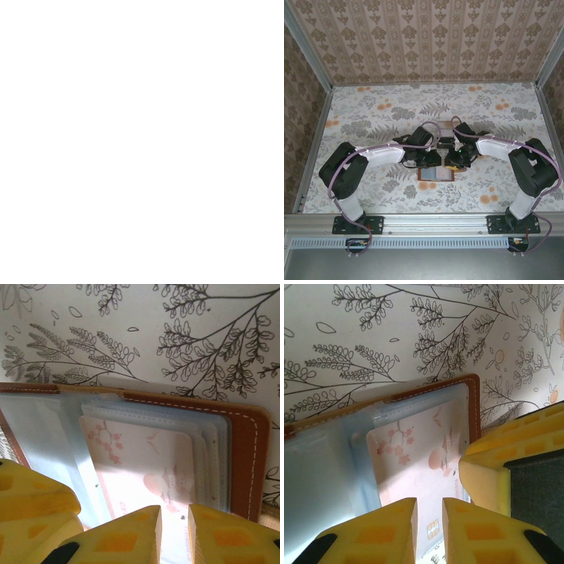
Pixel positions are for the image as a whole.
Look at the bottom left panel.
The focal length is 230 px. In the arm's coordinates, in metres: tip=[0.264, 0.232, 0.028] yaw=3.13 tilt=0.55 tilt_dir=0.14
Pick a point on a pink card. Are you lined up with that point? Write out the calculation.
Pink card: pixel (141, 456)
Spot straight below the gripper: (182, 505)
Error right in the picture ≈ -0.018 m
Error up in the picture ≈ 0.020 m
Picture right, in the arm's axes = (cos(yaw), sin(yaw)) = (cos(3.13), sin(3.13)) = (-1.000, 0.012)
Picture up, in the arm's axes = (-sin(yaw), cos(yaw)) = (-0.012, -1.000)
Move = error right · picture right + error up · picture up = -0.018 · (-1.000, 0.012) + 0.020 · (-0.012, -1.000) = (0.018, -0.020) m
Goal = tip + move = (0.264, 0.232) + (0.018, -0.020) = (0.282, 0.212) m
Length of the move = √(0.018² + (-0.020)²) = 0.027 m
Lined up (within 0.02 m)? 0.027 ≥ 0.02, so no
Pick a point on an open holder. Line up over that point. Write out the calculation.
Open holder: pixel (249, 456)
Spot straight below the gripper: (182, 505)
Error right in the picture ≈ 0.022 m
Error up in the picture ≈ 0.028 m
Picture right, in the arm's axes = (cos(yaw), sin(yaw)) = (cos(3.13), sin(3.13)) = (-1.000, 0.012)
Picture up, in the arm's axes = (-sin(yaw), cos(yaw)) = (-0.012, -1.000)
Move = error right · picture right + error up · picture up = 0.022 · (-1.000, 0.012) + 0.028 · (-0.012, -1.000) = (-0.022, -0.028) m
Goal = tip + move = (0.264, 0.232) + (-0.022, -0.028) = (0.242, 0.204) m
Length of the move = √((-0.022)² + (-0.028)²) = 0.036 m
Lined up before the move (within 0.02 m)? 0.036 ≥ 0.02, so no
